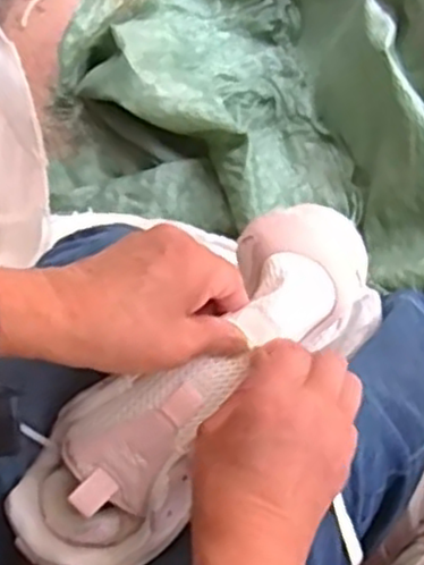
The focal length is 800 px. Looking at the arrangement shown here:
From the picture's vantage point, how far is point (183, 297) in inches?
14.79

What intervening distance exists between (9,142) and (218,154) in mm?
350

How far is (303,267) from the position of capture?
0.434 meters

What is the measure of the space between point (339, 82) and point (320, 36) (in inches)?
3.70

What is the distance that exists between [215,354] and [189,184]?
52.1 centimetres

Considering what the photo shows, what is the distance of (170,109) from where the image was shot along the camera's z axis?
856 mm

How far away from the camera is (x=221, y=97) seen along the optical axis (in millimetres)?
922

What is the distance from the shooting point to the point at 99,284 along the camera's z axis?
36.2 centimetres

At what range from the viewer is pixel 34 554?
1.416 feet

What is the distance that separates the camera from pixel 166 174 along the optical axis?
920mm

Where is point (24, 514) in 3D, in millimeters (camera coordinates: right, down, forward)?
(-102, 127, 437)

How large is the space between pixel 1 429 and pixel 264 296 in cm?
15.4

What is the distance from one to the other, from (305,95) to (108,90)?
0.238 m

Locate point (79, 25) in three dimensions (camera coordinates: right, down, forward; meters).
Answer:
(-0.151, -0.296, 0.968)

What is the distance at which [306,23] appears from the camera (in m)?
0.954

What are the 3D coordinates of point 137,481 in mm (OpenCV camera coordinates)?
(-38, 105, 417)

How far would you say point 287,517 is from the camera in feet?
1.163

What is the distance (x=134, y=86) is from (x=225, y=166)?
12.4 centimetres
